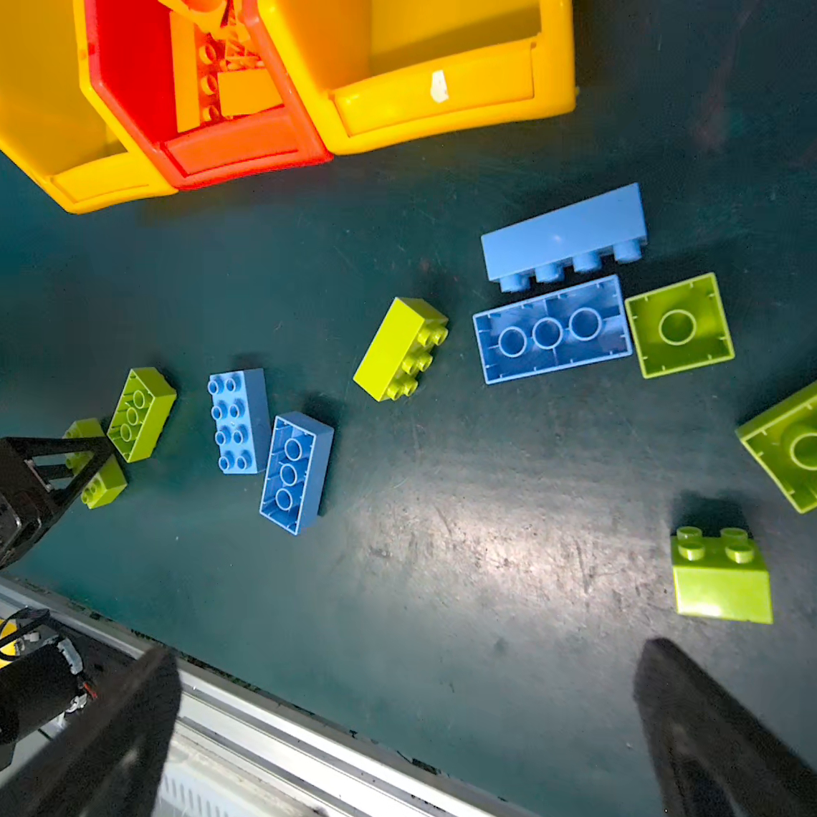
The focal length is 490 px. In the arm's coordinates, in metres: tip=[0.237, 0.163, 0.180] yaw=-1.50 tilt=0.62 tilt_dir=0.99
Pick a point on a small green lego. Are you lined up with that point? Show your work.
Small green lego: at (719, 565)
Where the gripper would land if lowered straight down: (551, 471)
Error right in the image ~ 0.069 m
Error up in the image ~ -0.020 m
Image right, in the arm's axes = (cos(yaw), sin(yaw)) = (cos(-1.50), sin(-1.50)) = (0.071, -0.997)
Image up, in the arm's axes = (-sin(yaw), cos(yaw)) = (0.997, 0.071)
Move = error right * image right + error up * image up = 0.069 * (0.071, -0.997) + (-0.020) * (0.997, 0.071) = (-0.015, -0.070) m
New position = tip + move = (0.237, 0.163) + (-0.015, -0.070) = (0.222, 0.093) m
Length of the move = sqrt((-0.015)**2 + (-0.070)**2) = 0.072 m
Lined up (within 0.02 m)? 0.072 >= 0.02, so no
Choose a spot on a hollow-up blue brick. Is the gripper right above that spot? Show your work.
Hollow-up blue brick: at (595, 228)
Where the gripper would land if lowered straight down: (551, 471)
Error right in the image ~ 0.019 m
Error up in the image ~ 0.103 m
Image right, in the arm's axes = (cos(yaw), sin(yaw)) = (cos(-1.50), sin(-1.50)) = (0.071, -0.997)
Image up, in the arm's axes = (-sin(yaw), cos(yaw)) = (0.997, 0.071)
Move = error right * image right + error up * image up = 0.019 * (0.071, -0.997) + 0.103 * (0.997, 0.071) = (0.104, -0.012) m
New position = tip + move = (0.237, 0.163) + (0.104, -0.012) = (0.341, 0.151) m
Length of the move = sqrt(0.104**2 + (-0.012)**2) = 0.105 m
Lined up (within 0.02 m)? 0.105 >= 0.02, so no
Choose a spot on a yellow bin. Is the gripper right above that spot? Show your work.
Yellow bin: at (45, 127)
Where the gripper would land if lowered straight down: (551, 471)
Error right in the image ~ -0.333 m
Error up in the image ~ 0.198 m
Image right, in the arm's axes = (cos(yaw), sin(yaw)) = (cos(-1.50), sin(-1.50)) = (0.071, -0.997)
Image up, in the arm's axes = (-sin(yaw), cos(yaw)) = (0.997, 0.071)
Move = error right * image right + error up * image up = -0.333 * (0.071, -0.997) + 0.198 * (0.997, 0.071) = (0.174, 0.346) m
New position = tip + move = (0.237, 0.163) + (0.174, 0.346) = (0.411, 0.509) m
Length of the move = sqrt(0.174**2 + 0.346**2) = 0.387 m
Lined up (within 0.02 m)? 0.387 >= 0.02, so no
